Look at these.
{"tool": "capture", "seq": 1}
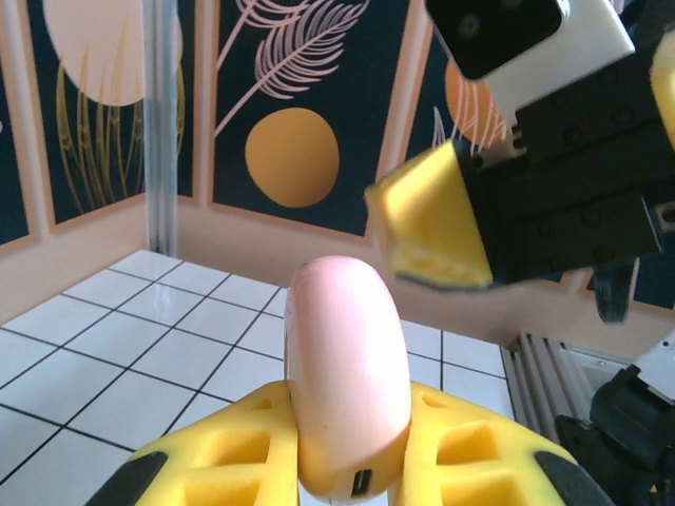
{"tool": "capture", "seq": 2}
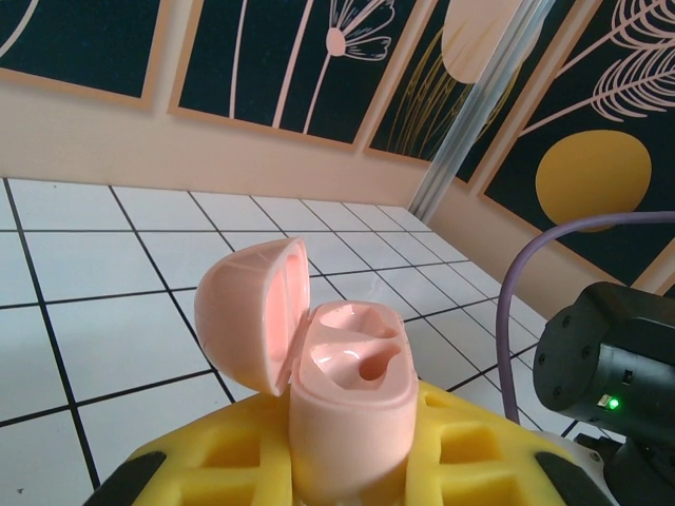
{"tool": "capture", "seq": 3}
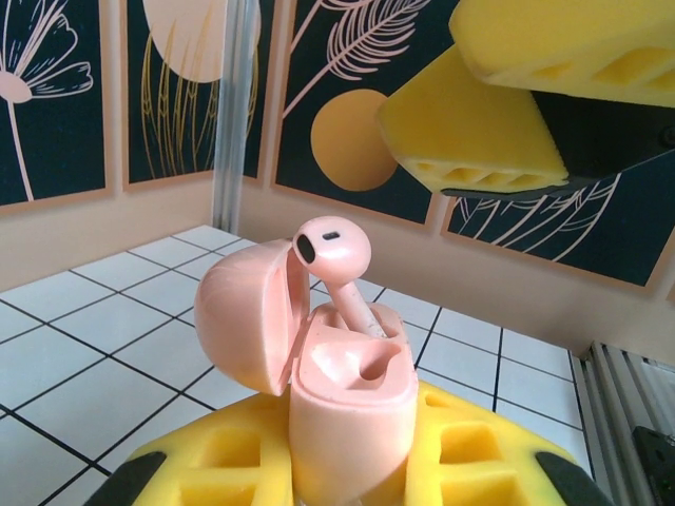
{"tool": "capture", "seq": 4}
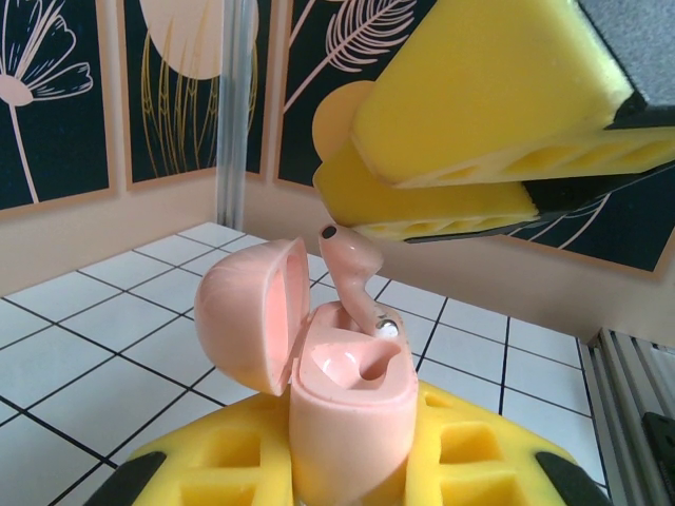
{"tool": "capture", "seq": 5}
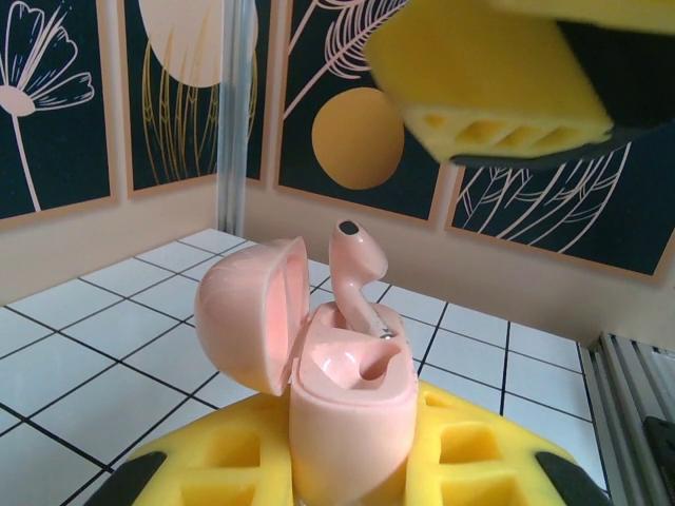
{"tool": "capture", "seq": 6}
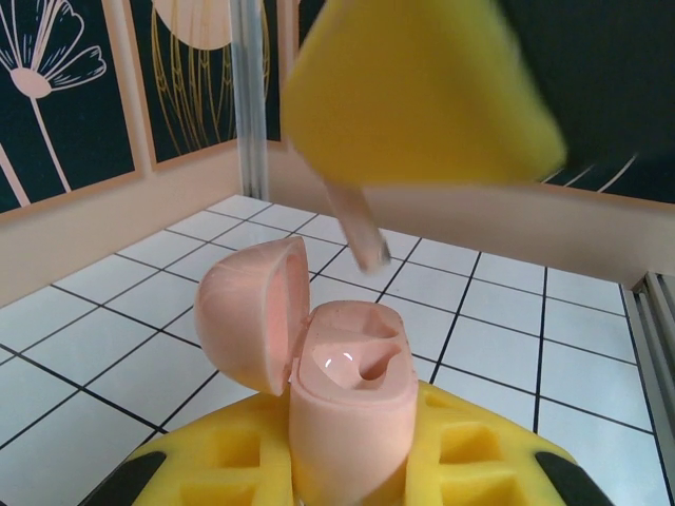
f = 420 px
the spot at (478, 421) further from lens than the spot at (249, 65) No
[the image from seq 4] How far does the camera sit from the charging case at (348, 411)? 6.4 centimetres
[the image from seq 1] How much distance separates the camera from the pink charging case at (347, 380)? 6.5 centimetres
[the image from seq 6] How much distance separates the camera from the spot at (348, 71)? 5.2 centimetres
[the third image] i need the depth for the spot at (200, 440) 7.4 centimetres
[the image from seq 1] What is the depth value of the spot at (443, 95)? 65.7 centimetres
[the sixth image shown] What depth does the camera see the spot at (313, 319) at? 8.3 centimetres
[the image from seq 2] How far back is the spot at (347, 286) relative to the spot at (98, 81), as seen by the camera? 10.3 centimetres
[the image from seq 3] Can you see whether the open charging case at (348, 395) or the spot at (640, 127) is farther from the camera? The spot at (640, 127)
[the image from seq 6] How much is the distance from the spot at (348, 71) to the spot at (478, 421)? 6.0 centimetres
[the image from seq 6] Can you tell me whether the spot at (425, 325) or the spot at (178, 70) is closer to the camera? The spot at (425, 325)
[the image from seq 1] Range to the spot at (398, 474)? 6.9 centimetres
